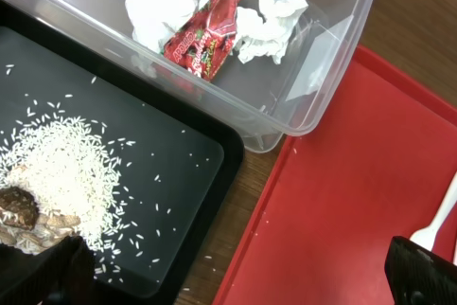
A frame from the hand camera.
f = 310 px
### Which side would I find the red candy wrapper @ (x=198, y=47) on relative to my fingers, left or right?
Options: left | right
left

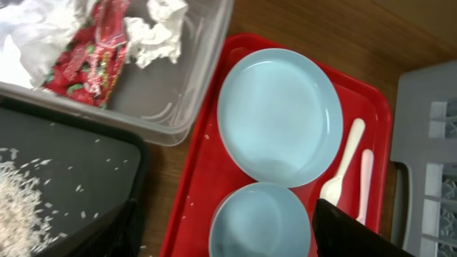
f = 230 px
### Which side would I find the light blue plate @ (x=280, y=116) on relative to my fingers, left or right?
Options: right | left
right

